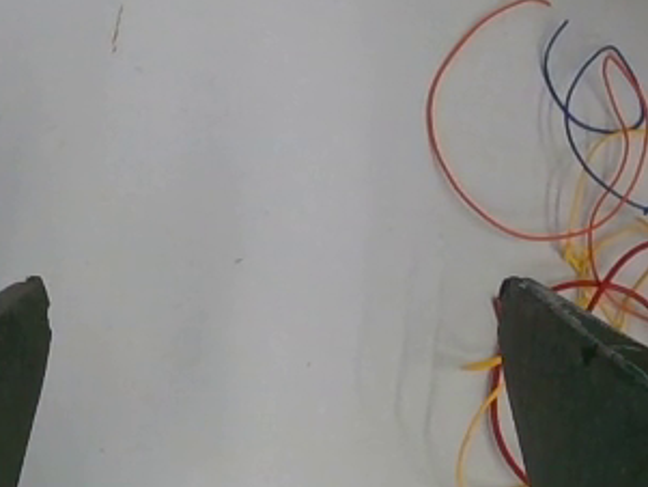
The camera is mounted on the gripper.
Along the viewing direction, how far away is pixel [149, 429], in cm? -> 35.5cm
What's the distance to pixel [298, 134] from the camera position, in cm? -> 40.3cm
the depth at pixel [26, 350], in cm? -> 13.5cm
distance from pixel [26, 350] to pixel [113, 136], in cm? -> 25.4cm
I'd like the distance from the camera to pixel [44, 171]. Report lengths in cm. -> 36.3cm
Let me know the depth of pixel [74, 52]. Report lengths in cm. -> 37.8cm
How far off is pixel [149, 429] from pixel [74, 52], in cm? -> 17.3cm
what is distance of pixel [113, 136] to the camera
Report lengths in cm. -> 37.6cm
